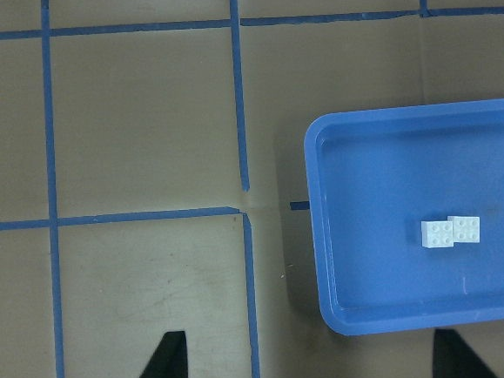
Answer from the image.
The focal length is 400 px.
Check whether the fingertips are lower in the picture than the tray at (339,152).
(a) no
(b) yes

(b) yes

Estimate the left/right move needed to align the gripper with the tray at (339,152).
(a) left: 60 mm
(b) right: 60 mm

(b) right: 60 mm

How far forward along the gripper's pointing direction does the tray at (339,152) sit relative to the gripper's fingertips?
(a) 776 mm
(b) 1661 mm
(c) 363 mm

(c) 363 mm

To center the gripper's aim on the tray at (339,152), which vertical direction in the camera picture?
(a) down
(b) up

(b) up

